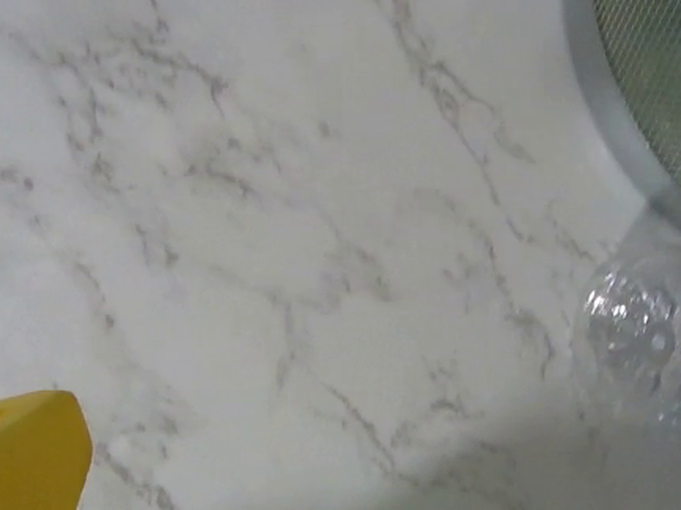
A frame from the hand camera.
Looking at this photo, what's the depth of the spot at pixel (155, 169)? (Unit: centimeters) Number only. 17.9
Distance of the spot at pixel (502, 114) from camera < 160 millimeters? No
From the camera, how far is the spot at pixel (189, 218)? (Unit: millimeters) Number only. 180
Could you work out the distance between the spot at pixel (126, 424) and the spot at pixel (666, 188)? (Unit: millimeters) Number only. 212
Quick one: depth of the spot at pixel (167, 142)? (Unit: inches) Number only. 7.2
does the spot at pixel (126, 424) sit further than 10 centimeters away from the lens Yes
